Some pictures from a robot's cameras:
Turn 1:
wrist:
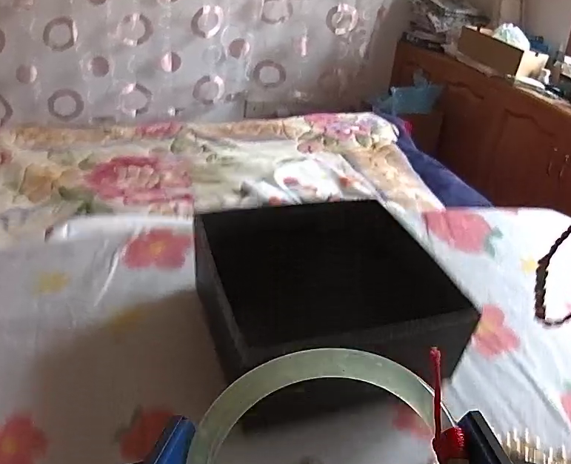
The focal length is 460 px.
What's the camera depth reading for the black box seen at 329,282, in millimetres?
about 314 millimeters
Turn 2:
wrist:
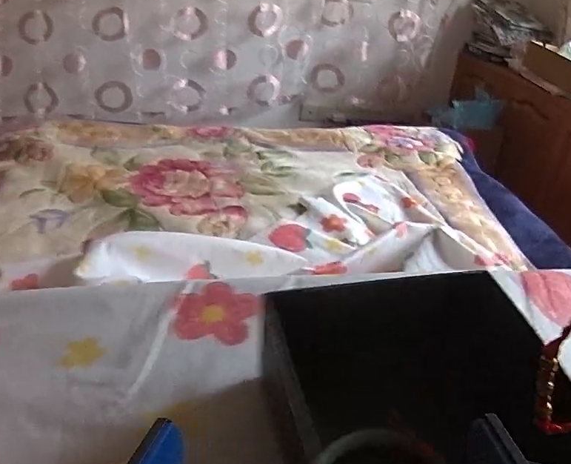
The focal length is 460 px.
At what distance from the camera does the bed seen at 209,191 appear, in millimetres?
about 982 millimeters
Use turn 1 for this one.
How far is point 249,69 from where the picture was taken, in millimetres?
about 2033 millimeters
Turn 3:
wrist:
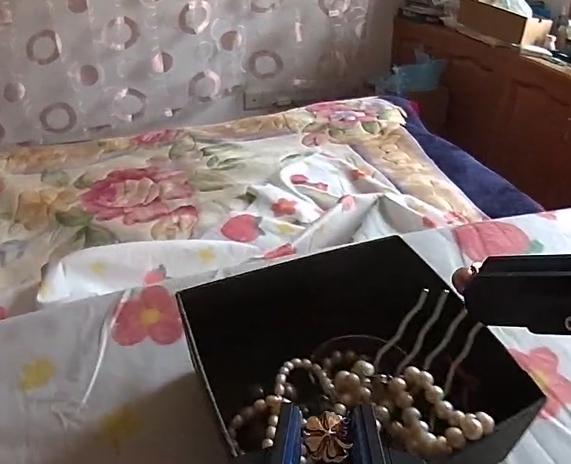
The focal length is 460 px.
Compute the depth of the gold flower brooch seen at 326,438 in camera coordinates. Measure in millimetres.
about 173 millimeters
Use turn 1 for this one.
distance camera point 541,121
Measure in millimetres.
about 1426 millimeters
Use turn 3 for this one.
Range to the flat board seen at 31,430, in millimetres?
about 210 millimeters
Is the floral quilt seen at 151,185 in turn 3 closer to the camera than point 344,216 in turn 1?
no
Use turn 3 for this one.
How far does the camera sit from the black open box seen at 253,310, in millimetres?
about 233 millimeters
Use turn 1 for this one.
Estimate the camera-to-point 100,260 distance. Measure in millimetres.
about 321 millimeters
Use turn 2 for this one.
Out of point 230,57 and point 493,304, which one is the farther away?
point 230,57
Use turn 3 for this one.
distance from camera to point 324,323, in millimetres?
about 252 millimeters
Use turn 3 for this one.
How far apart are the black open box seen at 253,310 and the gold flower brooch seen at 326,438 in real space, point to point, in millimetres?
about 81 millimeters
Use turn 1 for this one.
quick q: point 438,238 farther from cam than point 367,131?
no
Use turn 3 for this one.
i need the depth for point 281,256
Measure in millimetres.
about 638 millimeters
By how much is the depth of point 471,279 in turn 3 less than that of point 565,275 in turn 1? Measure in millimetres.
222 millimeters
